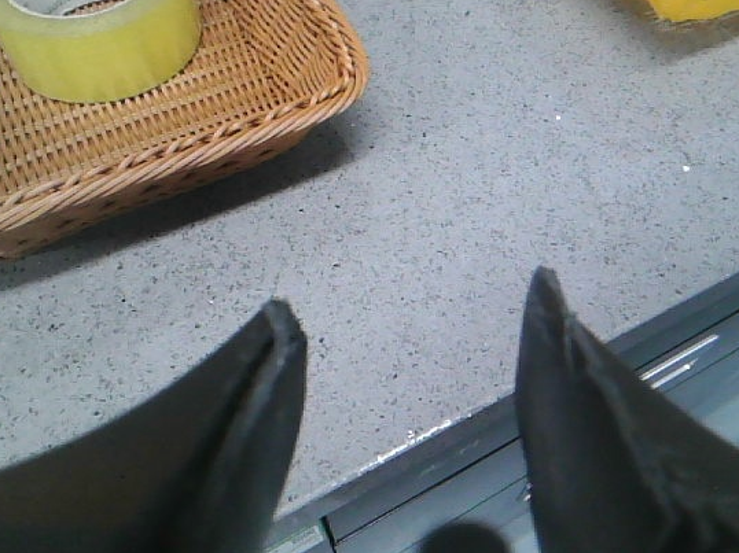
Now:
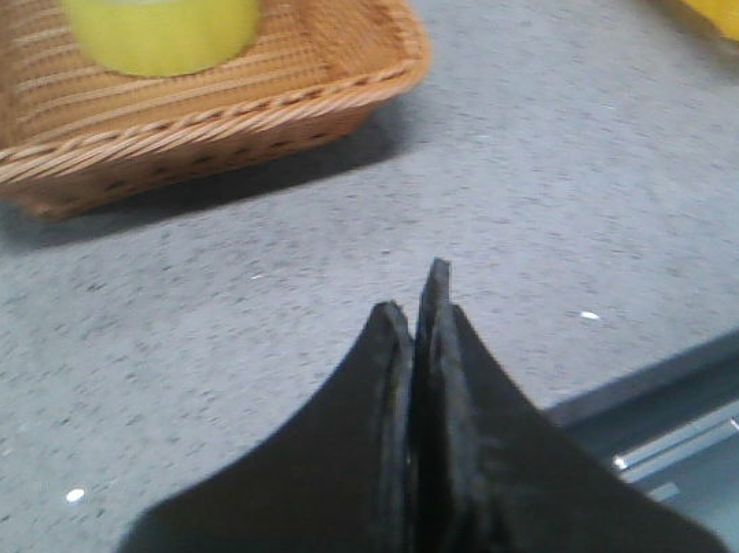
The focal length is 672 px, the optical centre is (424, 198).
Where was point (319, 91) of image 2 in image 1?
[259, 118]
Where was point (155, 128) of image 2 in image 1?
[99, 172]
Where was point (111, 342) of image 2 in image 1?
[78, 376]
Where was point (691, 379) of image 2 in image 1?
[632, 356]
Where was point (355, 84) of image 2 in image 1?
[294, 107]
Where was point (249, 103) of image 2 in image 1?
[191, 136]
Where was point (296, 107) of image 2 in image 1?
[236, 138]
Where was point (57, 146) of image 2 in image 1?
[2, 200]
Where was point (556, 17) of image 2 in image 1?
[496, 3]
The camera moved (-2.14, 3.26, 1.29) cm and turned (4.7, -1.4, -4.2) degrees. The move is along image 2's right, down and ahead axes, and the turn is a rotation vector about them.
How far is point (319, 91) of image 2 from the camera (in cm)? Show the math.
Same point in image 1: (259, 118)
Lens distortion: small
Corrected for the turn = (259, 118) rotated by (-4.7, 1.4, 4.2) degrees = (282, 163)
Parallax in y = 163 - 91 = 72 px
Pixels from centre = 163 - 198 = -35 px
Depth = (focal length * move down - pixels from centre * move ahead) / parallax = (672 * 3.26 - (-35) * 1.29) / 72 = (2190.72 - (-45.15)) / 72 = 2235.87 / 72 = 31.1 cm
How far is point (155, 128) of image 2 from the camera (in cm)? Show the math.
Same point in image 1: (99, 172)
Lens distortion: small
Corrected for the turn = (99, 172) rotated by (-4.7, 1.4, 4.2) degrees = (120, 204)
Parallax in y = 204 - 128 = 76 px
Pixels from centre = 204 - 198 = 6 px
Depth = (focal length * move down - pixels from centre * move ahead) / parallax = (672 * 3.26 - 6 * 1.29) / 76 = (2190.72 - 7.74) / 76 = 2182.98 / 76 = 28.7 cm
